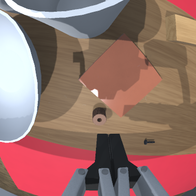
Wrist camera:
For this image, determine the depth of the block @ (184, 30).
11.6 centimetres
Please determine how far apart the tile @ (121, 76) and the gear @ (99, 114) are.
6.0 centimetres
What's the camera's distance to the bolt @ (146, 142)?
21.0 centimetres
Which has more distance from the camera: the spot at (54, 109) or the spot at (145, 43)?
the spot at (54, 109)
